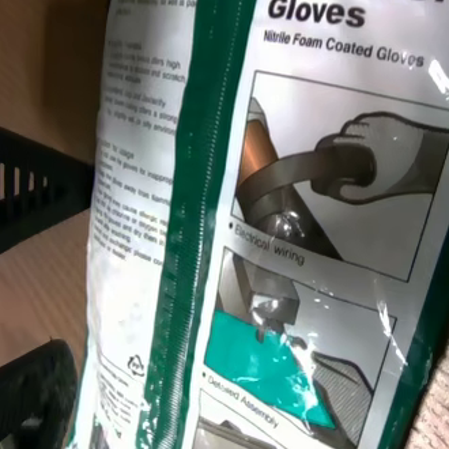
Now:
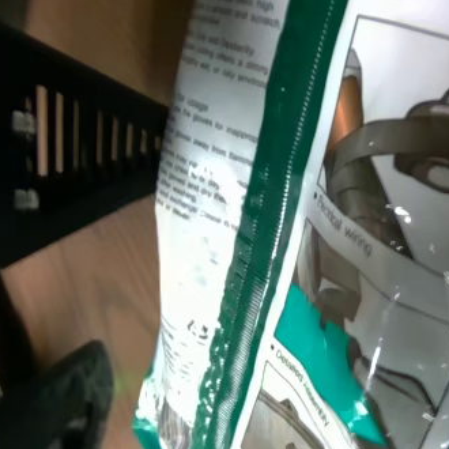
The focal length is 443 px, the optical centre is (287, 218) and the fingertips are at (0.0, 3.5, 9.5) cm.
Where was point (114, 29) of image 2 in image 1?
[8, 76]
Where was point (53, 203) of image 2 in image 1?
out of view
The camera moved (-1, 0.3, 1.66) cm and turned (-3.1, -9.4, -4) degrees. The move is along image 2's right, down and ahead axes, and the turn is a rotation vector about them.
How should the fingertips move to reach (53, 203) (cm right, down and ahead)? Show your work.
Match in image 1: out of view, so can't triangulate
Depth by eye: about 12.9 cm
Right of the camera = (x - centre x) * depth / focal length = (53 - 287) * 12.9 / 443 = -6.8 cm
Down from the camera = (y - centre y) * depth / focal length = (203 - 218) * 12.9 / 443 = -0.4 cm
From the fingertips = (right, down, depth) - fingertips = (-6.8, -0.4, 12.9) - (0.0, 3.5, 9.5) = (-6.8, -3.9, 3.4) cm
Would closing now pinch that exact spot? no
